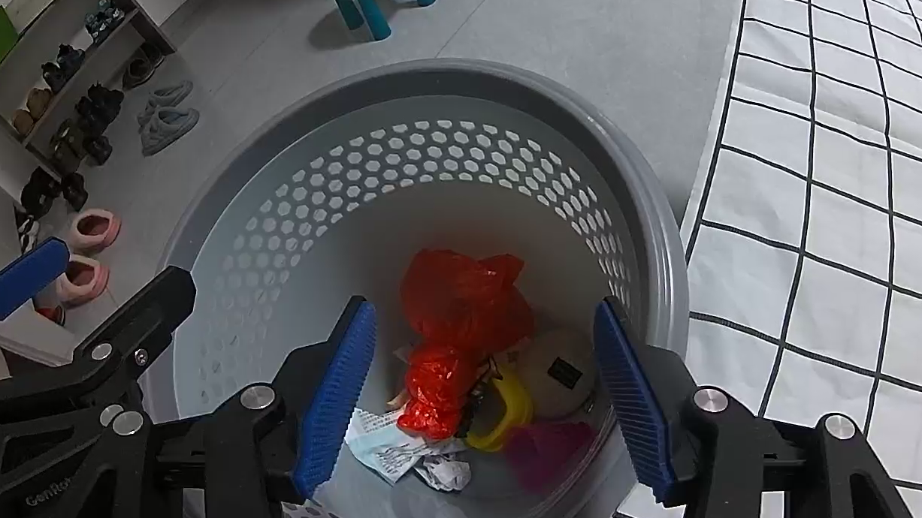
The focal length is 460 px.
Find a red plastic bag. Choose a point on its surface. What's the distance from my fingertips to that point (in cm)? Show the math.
Where the fingertips would meet: at (487, 329), depth ~ 12.9 cm
Red plastic bag: at (458, 301), depth ~ 33.9 cm
Forward = object depth - fingertip depth = 33.9 - 12.9 = 21.0 cm
Right of the fingertips ~ -2.0 cm
Down from the fingertips ~ 3.8 cm
Total distance = sqrt(forward**2 + right**2 + down**2) = sqrt(21.0**2 + (-2.0)**2 + 3.8**2) = 21.4 cm
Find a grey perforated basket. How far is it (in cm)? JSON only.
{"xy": [479, 159], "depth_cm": 28.3}
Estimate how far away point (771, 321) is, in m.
0.145
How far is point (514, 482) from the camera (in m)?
0.322
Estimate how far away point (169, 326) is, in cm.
11.3
